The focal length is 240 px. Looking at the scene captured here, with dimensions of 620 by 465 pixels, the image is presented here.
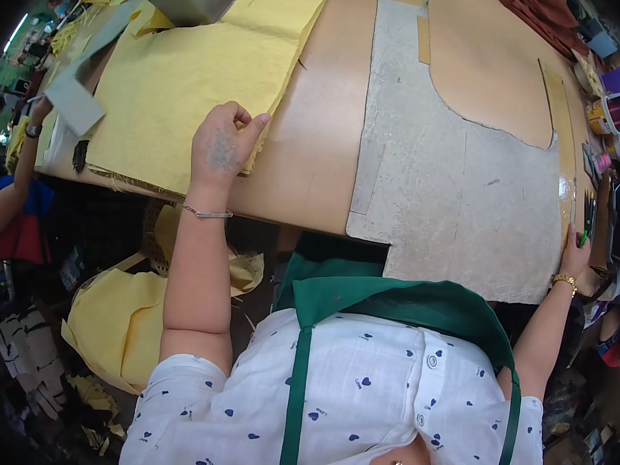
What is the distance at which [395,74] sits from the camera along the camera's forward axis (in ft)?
0.89

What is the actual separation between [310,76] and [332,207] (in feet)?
0.64

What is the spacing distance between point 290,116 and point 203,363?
12.39 inches

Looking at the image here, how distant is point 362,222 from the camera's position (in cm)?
29.7

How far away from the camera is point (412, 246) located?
0.29 m

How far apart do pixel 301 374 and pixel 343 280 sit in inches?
3.64

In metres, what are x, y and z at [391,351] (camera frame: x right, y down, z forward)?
(0.064, 0.095, 0.165)

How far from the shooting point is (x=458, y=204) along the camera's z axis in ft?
0.92

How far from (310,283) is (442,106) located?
29.9cm

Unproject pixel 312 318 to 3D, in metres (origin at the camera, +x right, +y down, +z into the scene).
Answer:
(0.002, 0.070, 0.187)

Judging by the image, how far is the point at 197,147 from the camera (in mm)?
224

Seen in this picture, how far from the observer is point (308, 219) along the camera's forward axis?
0.999ft

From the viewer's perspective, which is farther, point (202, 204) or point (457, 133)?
point (457, 133)

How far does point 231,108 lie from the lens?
0.23 m

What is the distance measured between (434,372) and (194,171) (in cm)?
29.7

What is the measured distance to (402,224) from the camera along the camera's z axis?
29.2cm

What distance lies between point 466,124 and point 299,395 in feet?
1.24

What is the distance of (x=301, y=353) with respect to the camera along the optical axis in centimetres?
16.0

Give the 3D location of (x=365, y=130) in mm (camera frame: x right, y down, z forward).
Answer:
(72, -133, 286)
